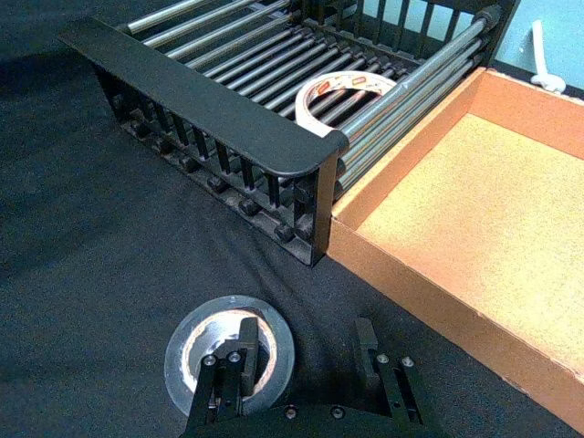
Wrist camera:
Which one is closer to the lens, the surface at (x=62, y=15) or the surface at (x=477, y=102), in this image?
the surface at (x=477, y=102)
Could you estimate how far the surface at (x=372, y=186) is from the camera (mm)?
213 mm
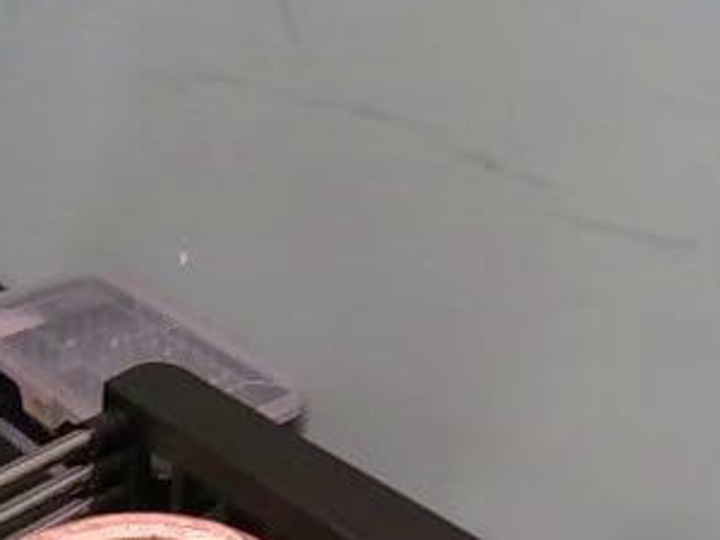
Which one is closer to the lens, the surface at (x=445, y=411) or the surface at (x=121, y=111), in this image?
the surface at (x=445, y=411)
Could you estimate how far the surface at (x=135, y=133) is from the camera (mm)?
479 mm
